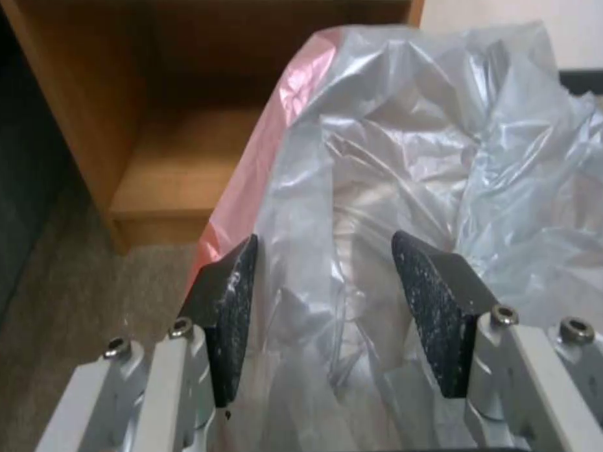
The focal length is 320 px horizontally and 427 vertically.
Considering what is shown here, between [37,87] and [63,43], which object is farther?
[37,87]

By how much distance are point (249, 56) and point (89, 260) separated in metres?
0.391

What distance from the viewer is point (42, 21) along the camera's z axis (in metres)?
0.317

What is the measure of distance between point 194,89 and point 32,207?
0.295m

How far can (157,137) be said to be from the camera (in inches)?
20.40

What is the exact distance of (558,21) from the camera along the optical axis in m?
0.658

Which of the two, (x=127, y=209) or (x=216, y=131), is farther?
(x=216, y=131)

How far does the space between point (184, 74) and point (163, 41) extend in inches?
2.17

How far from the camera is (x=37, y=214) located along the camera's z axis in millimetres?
476

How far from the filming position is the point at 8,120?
417mm

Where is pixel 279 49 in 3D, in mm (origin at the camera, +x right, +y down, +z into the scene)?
(-43, -256, 613)

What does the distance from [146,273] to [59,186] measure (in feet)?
0.698

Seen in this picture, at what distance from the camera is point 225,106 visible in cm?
57.5

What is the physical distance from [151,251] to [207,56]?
1.026ft

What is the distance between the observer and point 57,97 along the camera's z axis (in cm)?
34.0

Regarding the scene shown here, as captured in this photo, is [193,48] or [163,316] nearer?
[163,316]

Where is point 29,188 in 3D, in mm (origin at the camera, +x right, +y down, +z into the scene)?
(-400, -42, 461)

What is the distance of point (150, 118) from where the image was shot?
542 mm

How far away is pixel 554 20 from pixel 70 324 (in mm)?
965

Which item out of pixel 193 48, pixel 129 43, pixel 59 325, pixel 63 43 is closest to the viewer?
pixel 63 43

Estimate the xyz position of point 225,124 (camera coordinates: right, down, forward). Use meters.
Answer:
(-0.131, -0.132, 0.549)

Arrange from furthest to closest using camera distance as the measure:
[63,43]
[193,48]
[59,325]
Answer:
[193,48] → [59,325] → [63,43]

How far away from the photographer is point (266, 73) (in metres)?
0.636
